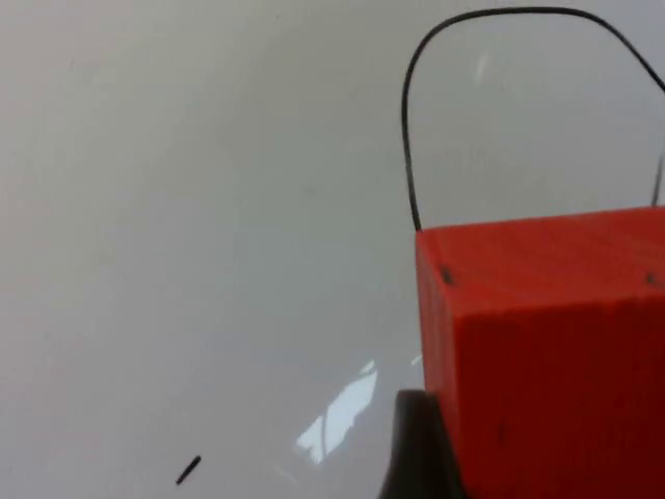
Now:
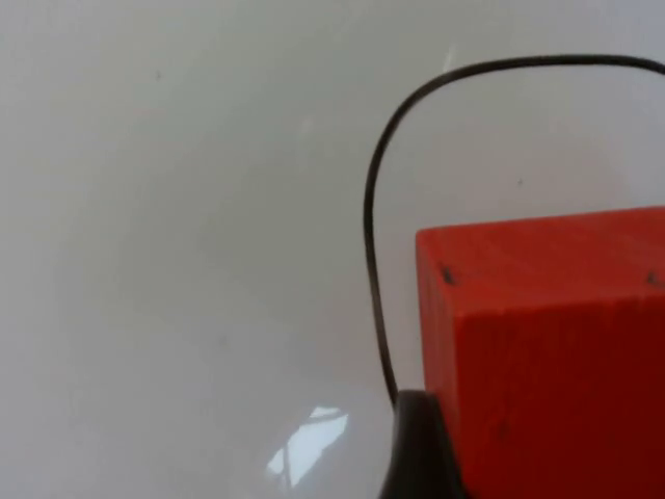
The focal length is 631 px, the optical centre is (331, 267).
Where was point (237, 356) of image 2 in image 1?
[316, 205]
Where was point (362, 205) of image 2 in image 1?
[400, 106]
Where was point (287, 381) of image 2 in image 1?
[348, 223]
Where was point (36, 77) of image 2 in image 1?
[200, 21]
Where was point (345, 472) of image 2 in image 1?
[384, 287]
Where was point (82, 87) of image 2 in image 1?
[228, 28]
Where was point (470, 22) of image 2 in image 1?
out of view
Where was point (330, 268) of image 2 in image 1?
[379, 148]
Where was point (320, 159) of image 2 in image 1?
[375, 75]
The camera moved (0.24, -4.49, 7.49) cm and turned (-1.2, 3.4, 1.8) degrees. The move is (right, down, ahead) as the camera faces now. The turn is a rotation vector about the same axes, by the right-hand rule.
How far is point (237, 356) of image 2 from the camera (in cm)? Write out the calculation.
In image 1: (316, 205)
Lens distortion: small
With the camera's turn undone = (316, 205) rotated by (1.2, -3.4, -1.8) degrees = (276, 192)
Disparity in y = 192 - 356 = -164 px
Pixels from centre = 192 - 267 = -75 px
Depth = (focal length × move down - pixels from centre × move ahead) / disparity = (631 × (-4.49) - (-75) × 7.49) / (-164) = (-2833.19 - (-561.75)) / (-164) = -2271.44 / (-164) = 13.9 cm
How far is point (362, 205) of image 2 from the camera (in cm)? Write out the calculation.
In image 1: (400, 106)
Lens distortion: small
With the camera's turn undone = (400, 106) rotated by (1.2, -3.4, -1.8) degrees = (357, 91)
Disparity in y = 91 - 205 = -114 px
Pixels from centre = 91 - 267 = -176 px
Depth = (focal length × move down - pixels from centre × move ahead) / disparity = (631 × (-4.49) - (-176) × 7.49) / (-114) = (-2833.19 - (-1318.24)) / (-114) = -1514.95 / (-114) = 13.3 cm
